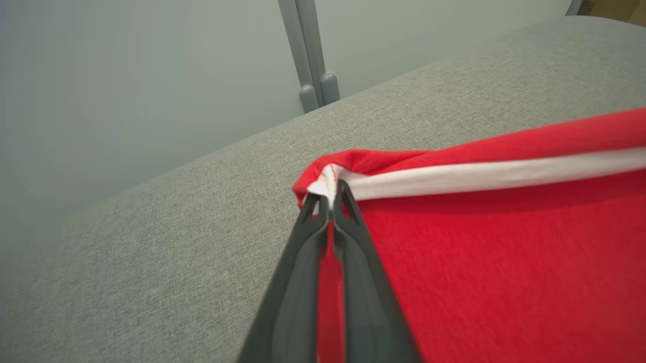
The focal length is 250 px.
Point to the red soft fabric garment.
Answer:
[494, 242]

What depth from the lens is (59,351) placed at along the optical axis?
4.81 inches

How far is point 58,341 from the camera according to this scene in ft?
0.41

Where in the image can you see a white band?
(479, 174)

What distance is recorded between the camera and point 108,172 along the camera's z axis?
423 millimetres

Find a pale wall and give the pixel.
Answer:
[126,75]

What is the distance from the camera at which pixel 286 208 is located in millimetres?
177
